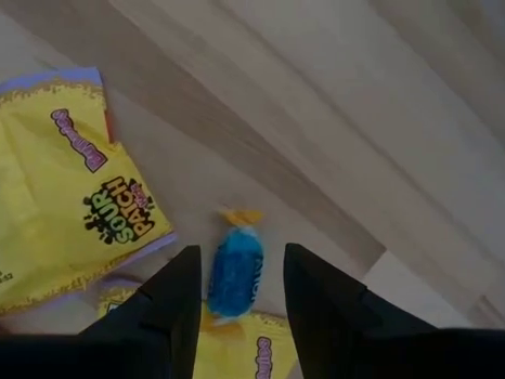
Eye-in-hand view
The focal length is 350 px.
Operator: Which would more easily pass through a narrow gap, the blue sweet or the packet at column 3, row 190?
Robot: The blue sweet.
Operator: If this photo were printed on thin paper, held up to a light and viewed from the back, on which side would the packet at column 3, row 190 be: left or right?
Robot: Right.
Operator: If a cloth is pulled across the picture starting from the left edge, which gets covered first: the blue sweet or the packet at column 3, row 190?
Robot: The packet.
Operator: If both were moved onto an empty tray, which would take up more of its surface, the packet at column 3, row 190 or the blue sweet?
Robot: The packet.
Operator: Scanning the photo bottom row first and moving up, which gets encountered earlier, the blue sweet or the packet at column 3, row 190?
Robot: The blue sweet.
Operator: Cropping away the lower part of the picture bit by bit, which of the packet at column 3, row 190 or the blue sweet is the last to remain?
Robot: The packet.
